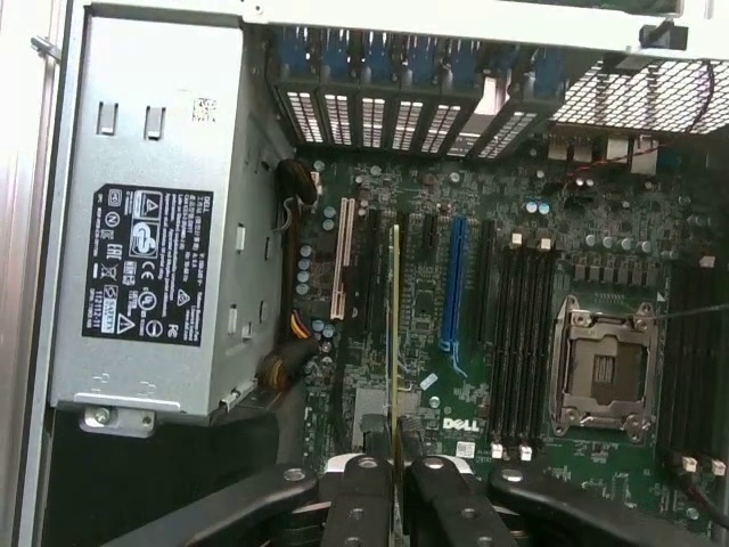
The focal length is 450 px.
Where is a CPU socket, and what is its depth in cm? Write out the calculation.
Location: (604, 353)
Endpoints: (551, 366), (655, 370)
Apparent size = √((655 − 551)² + (370 − 366)²) = 104 px
Actual size ≈ 7.7 cm
Depth = focal length × actual size / apparent size = 450 × 7.7 / 104 = 33.3 cm
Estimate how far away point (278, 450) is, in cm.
21.6
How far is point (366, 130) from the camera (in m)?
0.286
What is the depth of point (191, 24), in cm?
18.5
